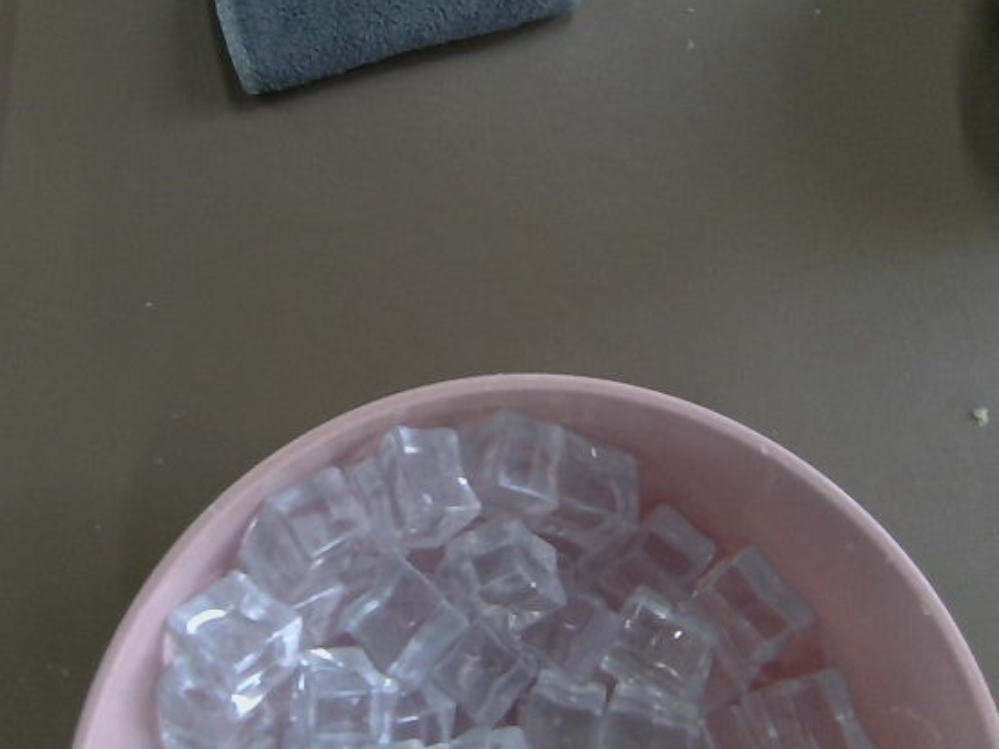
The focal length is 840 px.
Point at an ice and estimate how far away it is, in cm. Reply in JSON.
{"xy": [406, 625], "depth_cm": 22.4}
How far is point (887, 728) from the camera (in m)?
0.21
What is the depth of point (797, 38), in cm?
29.7
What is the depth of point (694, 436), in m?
0.19
